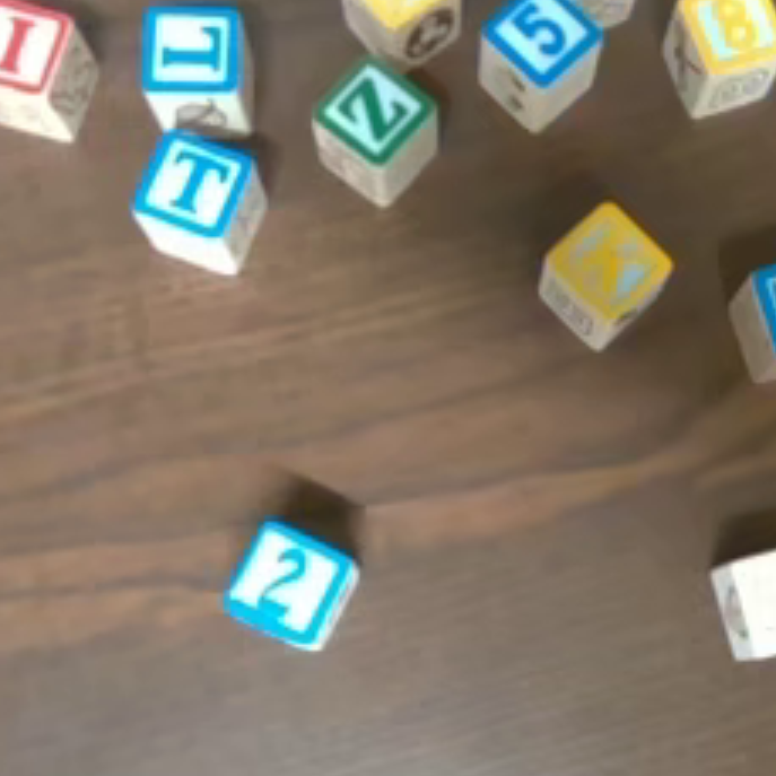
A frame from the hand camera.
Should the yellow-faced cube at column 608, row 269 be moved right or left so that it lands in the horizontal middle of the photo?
Left.
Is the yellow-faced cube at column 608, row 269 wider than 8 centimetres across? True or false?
False.
